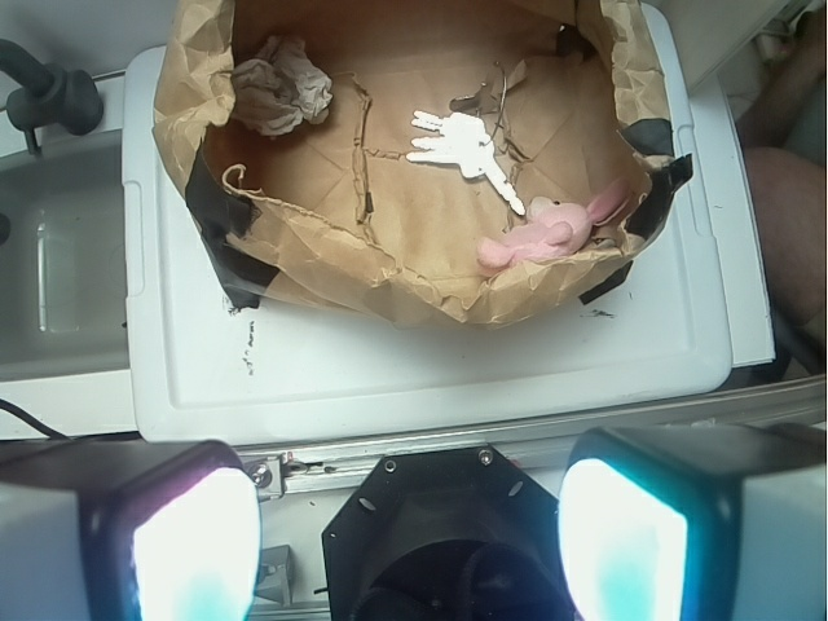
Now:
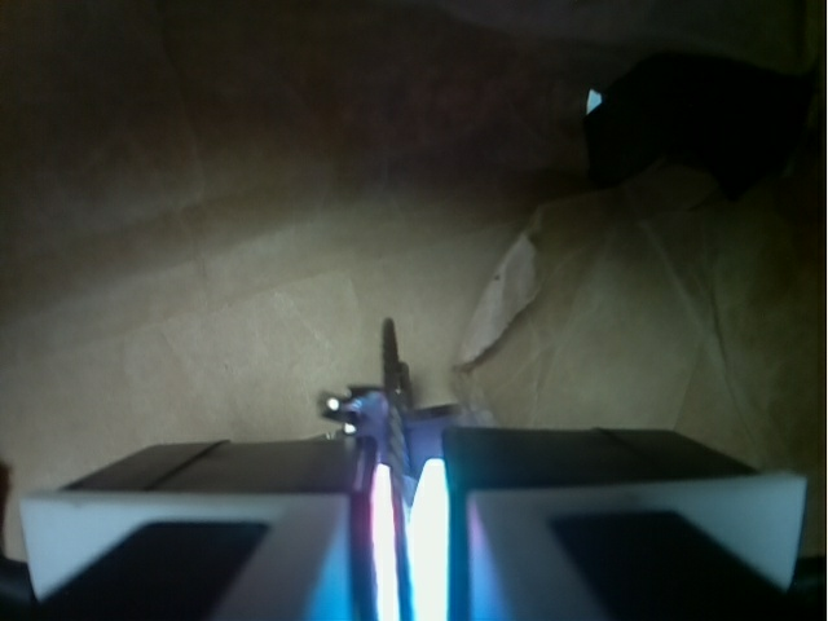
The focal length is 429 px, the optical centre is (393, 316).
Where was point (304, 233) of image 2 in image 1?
[464, 53]
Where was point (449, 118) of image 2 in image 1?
[515, 26]
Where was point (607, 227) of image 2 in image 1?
[555, 69]
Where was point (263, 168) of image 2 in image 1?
[457, 30]
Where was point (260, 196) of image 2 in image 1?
[454, 38]
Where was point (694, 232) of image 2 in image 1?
[579, 73]
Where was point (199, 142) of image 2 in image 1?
[443, 19]
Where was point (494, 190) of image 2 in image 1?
[524, 51]
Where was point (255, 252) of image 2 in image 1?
[449, 55]
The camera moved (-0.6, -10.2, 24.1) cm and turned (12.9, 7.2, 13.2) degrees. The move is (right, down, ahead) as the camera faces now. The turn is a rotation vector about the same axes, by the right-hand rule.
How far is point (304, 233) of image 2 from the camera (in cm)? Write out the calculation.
Match in image 1: (464, 53)
Lens distortion: too large to triangulate
Depth ≈ 8.9 cm
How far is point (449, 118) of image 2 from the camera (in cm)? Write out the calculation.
Match in image 1: (515, 26)
Lens distortion: too large to triangulate
Depth ≈ 9.0 cm
